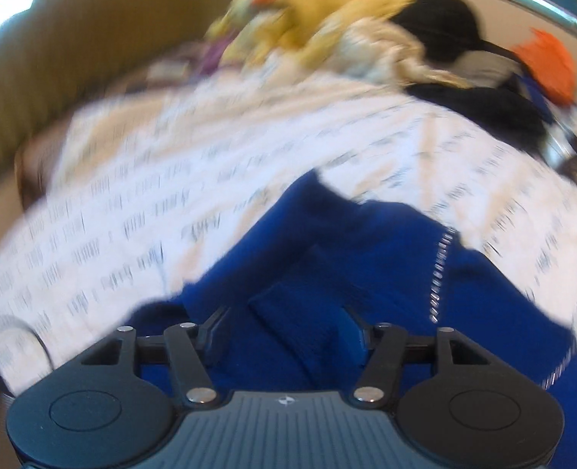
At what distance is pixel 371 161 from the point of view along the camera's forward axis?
0.324m

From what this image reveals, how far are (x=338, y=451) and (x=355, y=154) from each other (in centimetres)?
33.5

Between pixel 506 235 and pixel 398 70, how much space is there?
1.364 ft

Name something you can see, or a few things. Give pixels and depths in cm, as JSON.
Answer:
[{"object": "sheet", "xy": [175, 179], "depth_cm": 33.2}, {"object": "sweater", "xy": [366, 256], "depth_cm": 22.4}]

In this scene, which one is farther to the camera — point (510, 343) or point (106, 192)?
point (106, 192)

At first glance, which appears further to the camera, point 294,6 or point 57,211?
point 294,6

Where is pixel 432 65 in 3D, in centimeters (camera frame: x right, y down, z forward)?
(35.5, -42.0, 54.7)

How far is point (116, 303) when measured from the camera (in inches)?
8.78

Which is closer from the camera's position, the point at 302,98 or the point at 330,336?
the point at 330,336

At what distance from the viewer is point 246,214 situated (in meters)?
0.279

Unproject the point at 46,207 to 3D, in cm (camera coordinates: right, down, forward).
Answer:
(-38.3, -4.8, 32.8)

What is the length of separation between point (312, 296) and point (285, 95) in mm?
369

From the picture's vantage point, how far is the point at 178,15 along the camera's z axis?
3.605 feet

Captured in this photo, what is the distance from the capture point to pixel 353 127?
0.380 m

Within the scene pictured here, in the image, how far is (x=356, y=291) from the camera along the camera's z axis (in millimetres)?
206

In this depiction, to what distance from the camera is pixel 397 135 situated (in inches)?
14.25

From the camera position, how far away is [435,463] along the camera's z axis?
32 millimetres

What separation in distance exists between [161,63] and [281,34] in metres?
0.447
